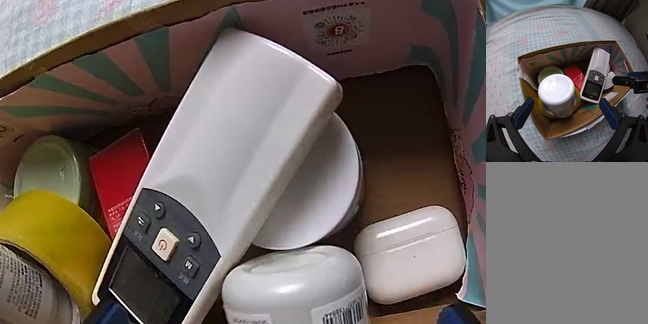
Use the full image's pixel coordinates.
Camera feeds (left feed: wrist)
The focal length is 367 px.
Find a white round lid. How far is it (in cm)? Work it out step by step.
Pixel: (316, 193)
Opposite edges: (290, 249), (356, 144)
Apparent size = sqrt((356 - 290)**2 + (249 - 144)**2) = 124 px
True size ~ 5.2 cm
Distance from the camera = focal length * true size / apparent size = 367 * 5.2 / 124 = 15.4 cm
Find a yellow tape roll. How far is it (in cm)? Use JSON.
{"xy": [53, 235], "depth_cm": 16.6}
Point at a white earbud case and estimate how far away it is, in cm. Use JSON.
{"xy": [411, 253], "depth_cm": 17.1}
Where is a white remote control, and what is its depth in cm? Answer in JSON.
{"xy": [232, 175], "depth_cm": 14.1}
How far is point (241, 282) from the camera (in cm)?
13.5
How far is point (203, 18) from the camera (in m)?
0.13
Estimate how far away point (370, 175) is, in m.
0.19
